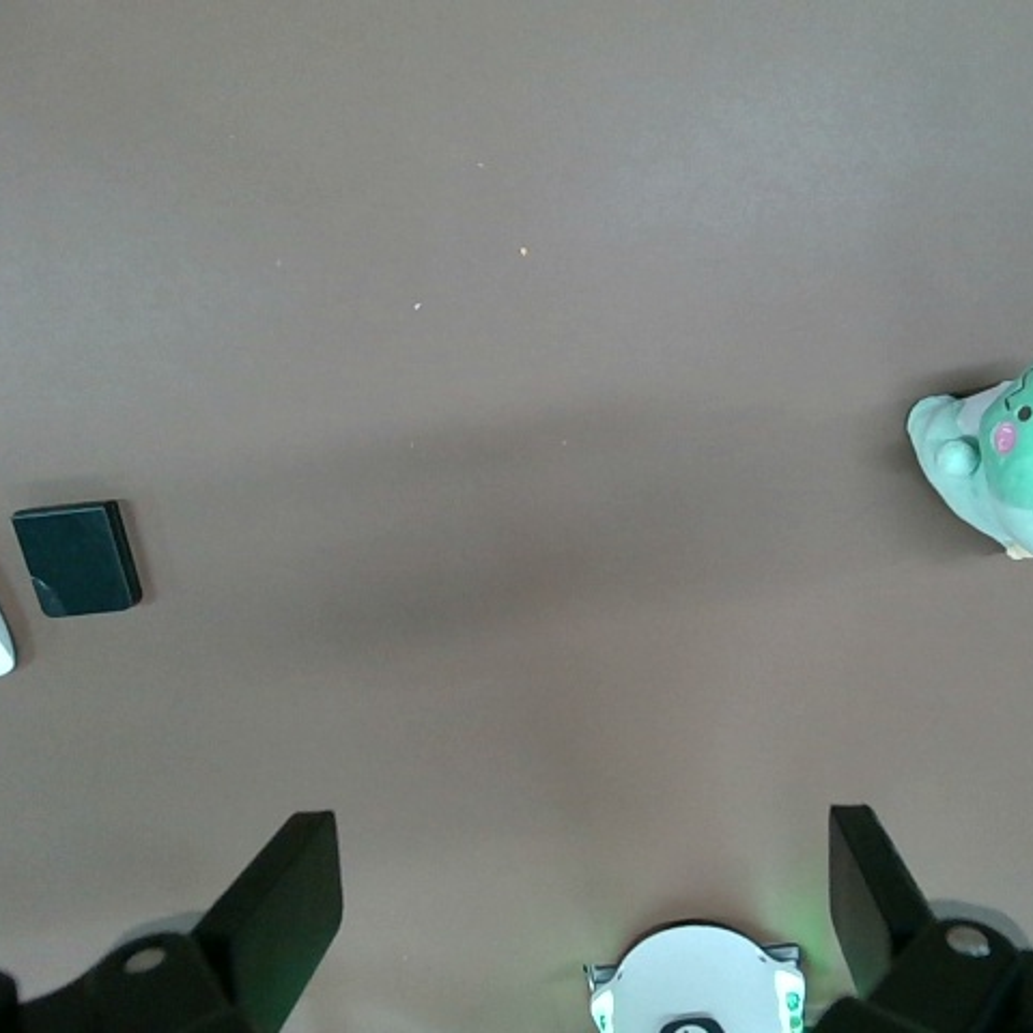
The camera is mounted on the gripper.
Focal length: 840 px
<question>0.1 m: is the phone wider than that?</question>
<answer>no</answer>
